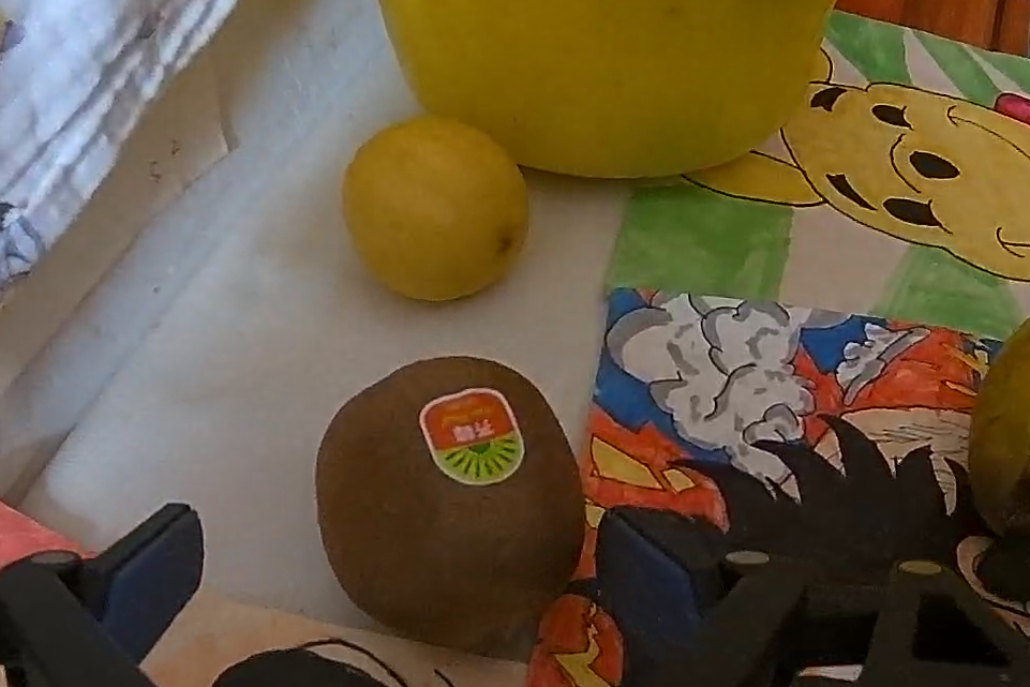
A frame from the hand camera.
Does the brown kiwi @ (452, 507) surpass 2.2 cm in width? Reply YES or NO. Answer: YES
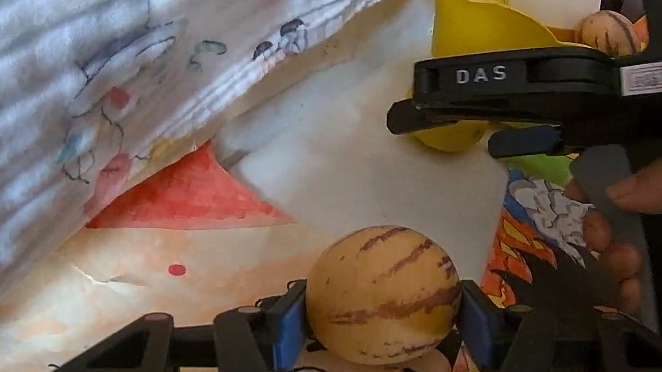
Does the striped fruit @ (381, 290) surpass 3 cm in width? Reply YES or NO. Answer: YES
